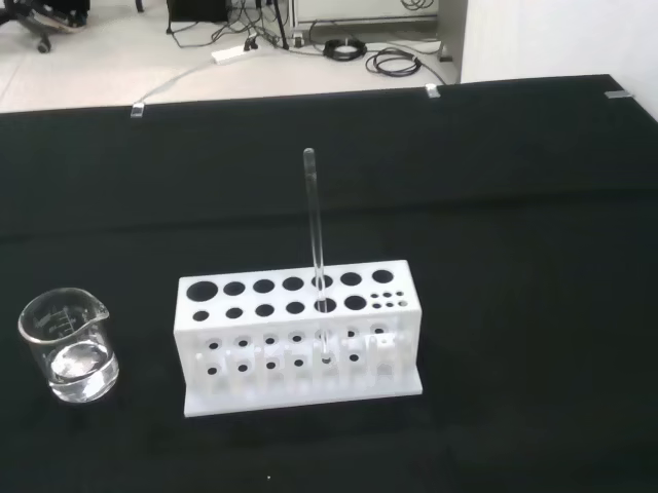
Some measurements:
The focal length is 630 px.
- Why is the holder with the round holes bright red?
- It isn't red; it's white.
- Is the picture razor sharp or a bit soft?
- A bit soft
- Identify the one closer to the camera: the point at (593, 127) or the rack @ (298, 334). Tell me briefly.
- The rack @ (298, 334), by the look of it.
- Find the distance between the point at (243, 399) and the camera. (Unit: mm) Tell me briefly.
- I'd estimate 608 mm.
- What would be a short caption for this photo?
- Lab glassware on a black-covered table
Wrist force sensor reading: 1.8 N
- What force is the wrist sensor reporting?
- The wrist sensor is reporting a force of 1.8 N.
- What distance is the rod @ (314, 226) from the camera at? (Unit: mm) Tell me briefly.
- Maybe 547 mm.
